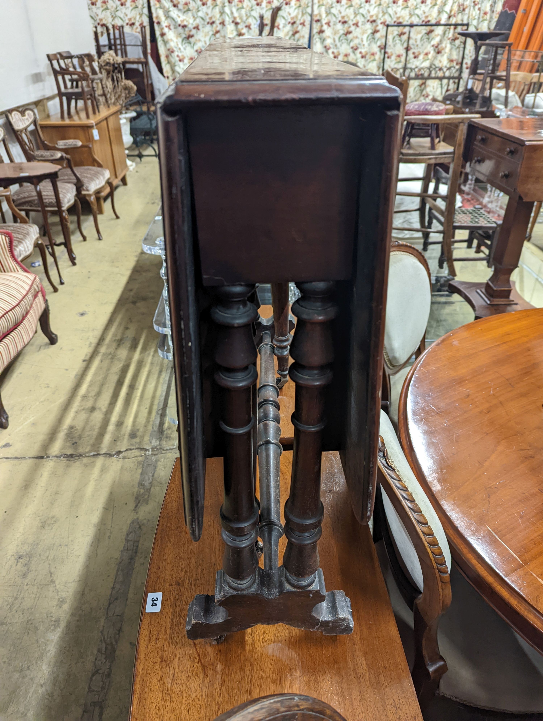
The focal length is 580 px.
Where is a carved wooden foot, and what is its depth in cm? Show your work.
Position in the image: (270, 608)
Edge pixels: (189, 611), (349, 605)
Apparent span = sqrt((349 - 189)**2 + (611 - 605)**2) = 160 px
Physical span ~ 26.0 cm
Depth = focal length * physical span / apparent span = 580 * 26.0 / 160 = 94.2 cm
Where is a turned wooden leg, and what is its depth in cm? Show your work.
Position in the image: (309, 428)
Edge pixels: (300, 586), (315, 283)
Apparent span = sqrt((315 - 300)**2 + (586 - 283)**2) = 303 px
Physical span ~ 41.3 cm
Depth = focal length * physical span / apparent span = 580 * 41.3 / 303 = 79.1 cm
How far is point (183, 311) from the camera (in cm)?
63.5
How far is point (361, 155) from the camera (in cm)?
62.2
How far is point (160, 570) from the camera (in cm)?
119.9
